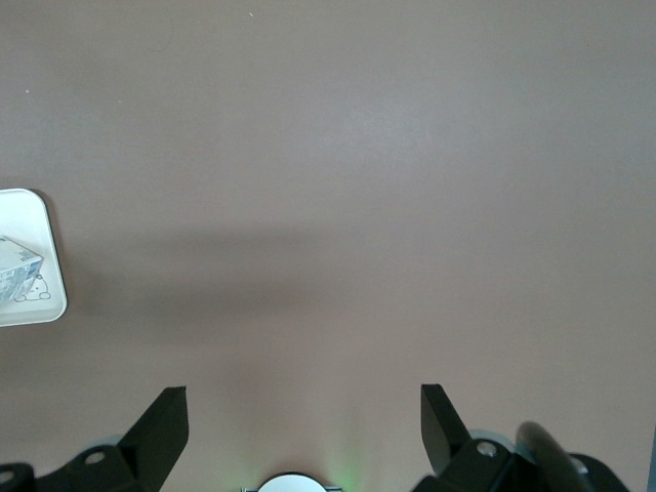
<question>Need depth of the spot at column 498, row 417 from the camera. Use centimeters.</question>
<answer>71.6</answer>
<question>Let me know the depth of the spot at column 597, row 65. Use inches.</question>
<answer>23.7</answer>
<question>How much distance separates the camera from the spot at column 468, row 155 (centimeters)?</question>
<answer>62.5</answer>
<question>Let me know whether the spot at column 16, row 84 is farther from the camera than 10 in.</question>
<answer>yep</answer>
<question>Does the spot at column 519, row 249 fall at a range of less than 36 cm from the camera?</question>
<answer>nope</answer>
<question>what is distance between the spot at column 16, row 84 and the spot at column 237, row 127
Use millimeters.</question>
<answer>333</answer>
